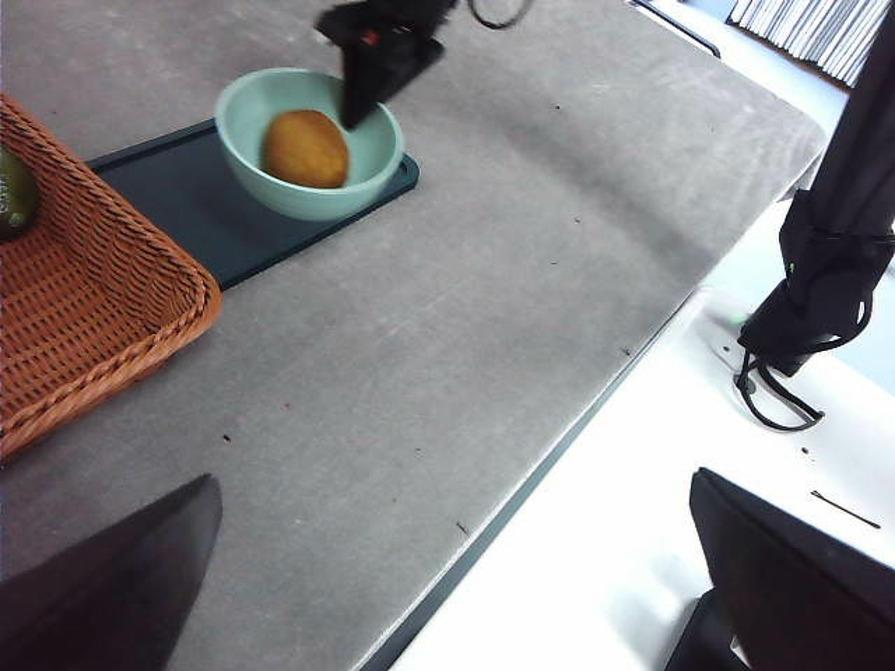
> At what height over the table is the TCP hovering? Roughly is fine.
~26cm
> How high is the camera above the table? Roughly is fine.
~37cm
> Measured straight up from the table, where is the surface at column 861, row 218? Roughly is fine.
~15cm
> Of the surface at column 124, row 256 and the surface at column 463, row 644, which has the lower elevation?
the surface at column 463, row 644
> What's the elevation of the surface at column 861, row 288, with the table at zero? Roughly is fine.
~11cm
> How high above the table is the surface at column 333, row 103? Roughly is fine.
~8cm
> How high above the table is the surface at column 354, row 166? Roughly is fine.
~4cm
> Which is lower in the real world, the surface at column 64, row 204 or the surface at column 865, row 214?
the surface at column 64, row 204
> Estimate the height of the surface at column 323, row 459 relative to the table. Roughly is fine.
~0cm
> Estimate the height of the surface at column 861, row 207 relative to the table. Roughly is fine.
~16cm
